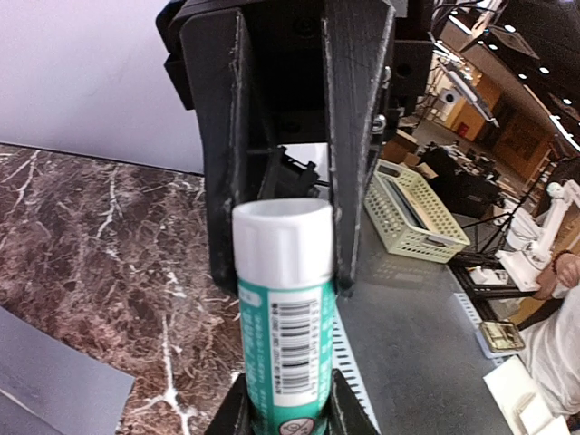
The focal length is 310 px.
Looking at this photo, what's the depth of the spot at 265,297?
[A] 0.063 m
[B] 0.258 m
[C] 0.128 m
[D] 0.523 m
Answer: A
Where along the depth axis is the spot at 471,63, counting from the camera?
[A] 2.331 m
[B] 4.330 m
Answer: B
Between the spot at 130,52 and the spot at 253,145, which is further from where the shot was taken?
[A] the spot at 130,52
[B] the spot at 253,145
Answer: A
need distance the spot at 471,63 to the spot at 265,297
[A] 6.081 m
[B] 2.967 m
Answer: A
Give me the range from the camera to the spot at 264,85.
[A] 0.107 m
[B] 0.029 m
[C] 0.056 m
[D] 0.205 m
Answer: A
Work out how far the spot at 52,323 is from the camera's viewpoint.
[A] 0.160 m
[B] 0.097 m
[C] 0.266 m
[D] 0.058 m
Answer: C
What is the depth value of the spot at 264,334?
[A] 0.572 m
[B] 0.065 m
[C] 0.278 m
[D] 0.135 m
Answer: B
